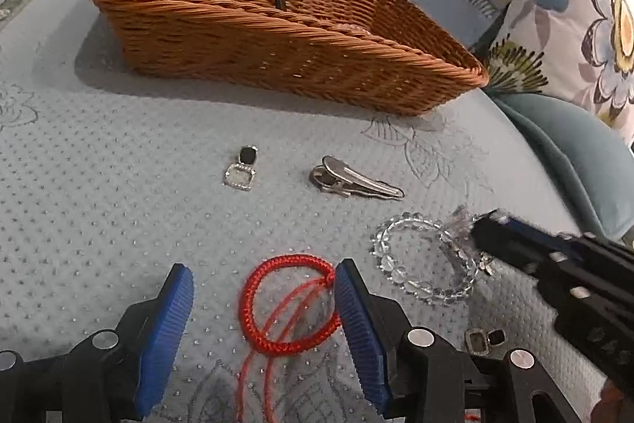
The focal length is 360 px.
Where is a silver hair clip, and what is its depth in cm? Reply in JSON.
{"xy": [352, 179], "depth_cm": 18.2}
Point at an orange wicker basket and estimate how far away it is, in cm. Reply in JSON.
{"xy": [294, 54], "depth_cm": 19.7}
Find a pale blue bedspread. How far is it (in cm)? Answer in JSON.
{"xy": [33, 204], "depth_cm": 12.9}
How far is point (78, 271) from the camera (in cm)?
11.8
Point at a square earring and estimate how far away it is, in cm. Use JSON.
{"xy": [241, 170], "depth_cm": 17.6}
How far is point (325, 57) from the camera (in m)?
0.200
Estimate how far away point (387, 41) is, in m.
0.194
